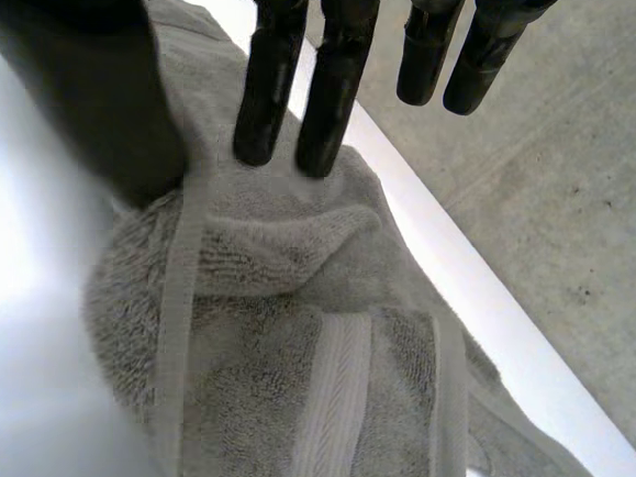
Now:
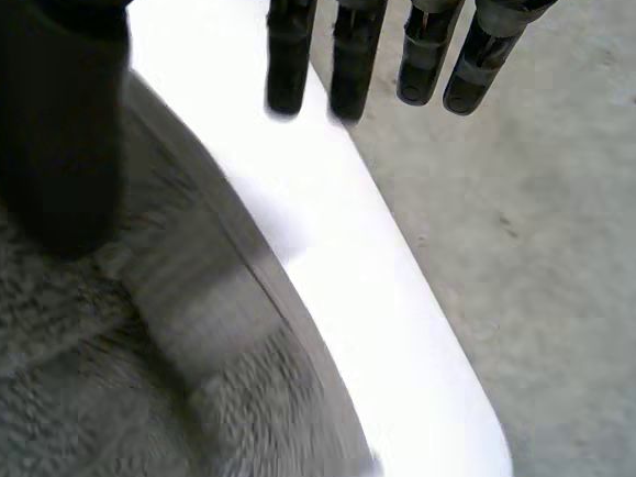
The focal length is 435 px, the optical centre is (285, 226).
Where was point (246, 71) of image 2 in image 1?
[471, 325]
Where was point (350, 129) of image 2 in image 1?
[548, 334]
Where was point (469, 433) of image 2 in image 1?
out of view
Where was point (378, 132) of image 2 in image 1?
[578, 338]
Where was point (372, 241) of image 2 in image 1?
[610, 465]
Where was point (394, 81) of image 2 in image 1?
[587, 292]
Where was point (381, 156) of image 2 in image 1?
[587, 361]
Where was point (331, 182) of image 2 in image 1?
[554, 407]
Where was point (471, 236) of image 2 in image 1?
out of view
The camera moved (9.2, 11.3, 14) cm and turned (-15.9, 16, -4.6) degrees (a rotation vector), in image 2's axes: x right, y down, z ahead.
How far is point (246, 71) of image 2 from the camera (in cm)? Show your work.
In image 1: (471, 325)
Lens distortion: small
With the camera's turn undone = (471, 325) rotated by (15.9, -16, 4.6) degrees = (333, 208)
Shift in y = 208 - 71 = 137 px
Pixels from centre = 208 - 226 = -18 px
Depth = (focal length * move down - pixels from centre * move ahead) / shift = (435 * 11.3 - (-18) * 14) / 137 = (4915.5 - (-252)) / 137 = 5167.5 / 137 = 37.7 cm
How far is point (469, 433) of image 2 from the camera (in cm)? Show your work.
In image 1: out of view, so can't triangulate
Depth ~ 40.0 cm
